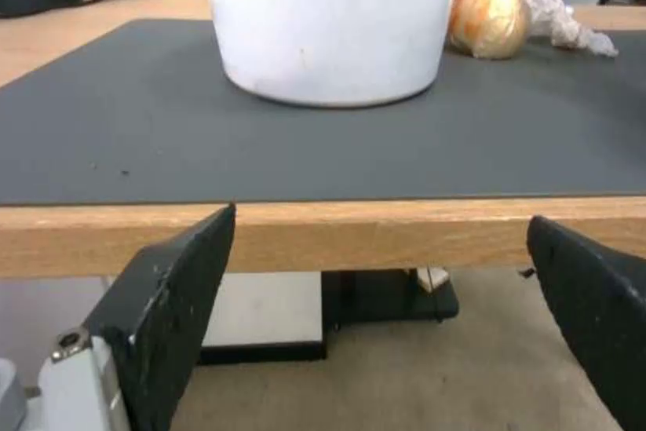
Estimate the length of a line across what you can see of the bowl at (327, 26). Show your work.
True size ≈ 17.3 cm
Edges: (213, 26), (447, 26)
Size in the image = 447 - 213 = 234 px
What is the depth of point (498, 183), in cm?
20.2
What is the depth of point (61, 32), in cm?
43.3
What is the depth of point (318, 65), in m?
0.251
